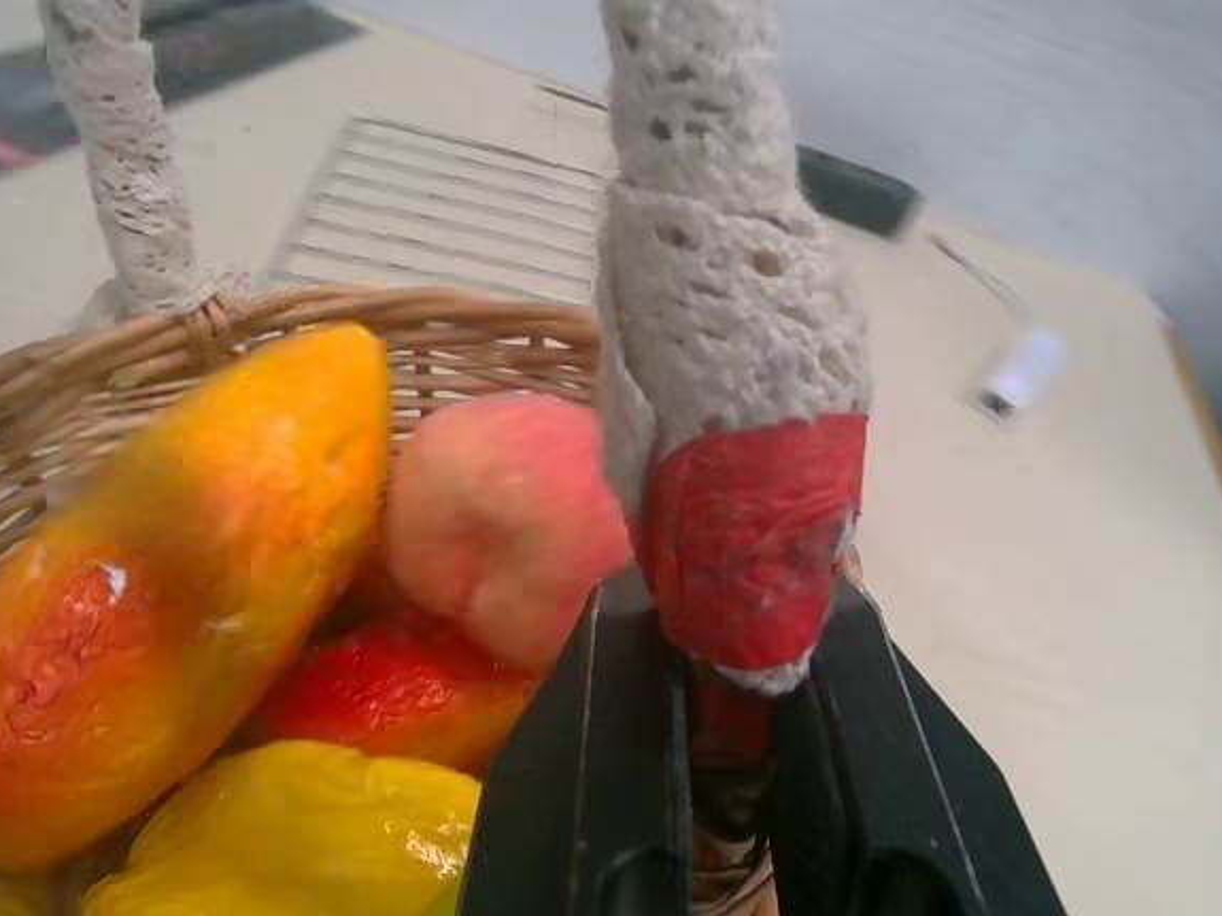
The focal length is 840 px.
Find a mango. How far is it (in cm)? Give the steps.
Pixel: (137, 628)
Edge pixels: (77, 500), (264, 691)
Size in the image = √((264 - 77)² + (691 - 500)²) = 267 px
Real size ≈ 5.1 cm
Depth = focal length · real size / size in the image = 840 · 5.1 / 267 = 16.0 cm
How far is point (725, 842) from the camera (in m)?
0.077
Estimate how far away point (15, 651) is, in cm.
14.1
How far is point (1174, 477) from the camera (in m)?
0.447
